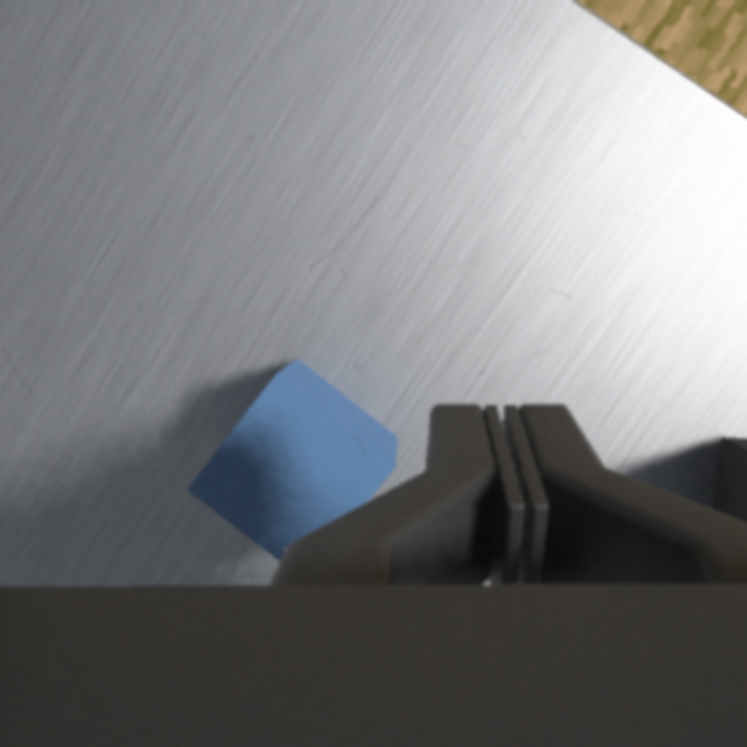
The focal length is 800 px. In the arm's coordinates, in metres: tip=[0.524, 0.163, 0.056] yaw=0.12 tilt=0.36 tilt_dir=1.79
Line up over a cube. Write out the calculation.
Cube: pixel (295, 461)
Where the gripper would land: (457, 377)
Gap right in the image ≈ -0.047 m
Gap up in the image ≈ -0.019 m
Image right, in the arm's axes = (cos(yaw), sin(yaw)) = (cos(0.12), sin(0.12)) = (0.993, 0.120)
Image up, in the arm's axes = (-sin(yaw), cos(yaw)) = (-0.120, 0.993)
Move = gap right × image right + gap up × image up = -0.047 × (0.993, 0.120) + (-0.019) × (-0.120, 0.993) = (-0.044, -0.025) m
Goal = tip + move = (0.524, 0.163) + (-0.044, -0.025) = (0.480, 0.138) m
Length of the move = √((-0.044)² + (-0.025)²) = 0.051 m
Already lined up (within 0.02 m)? 0.051 ≥ 0.02, so no
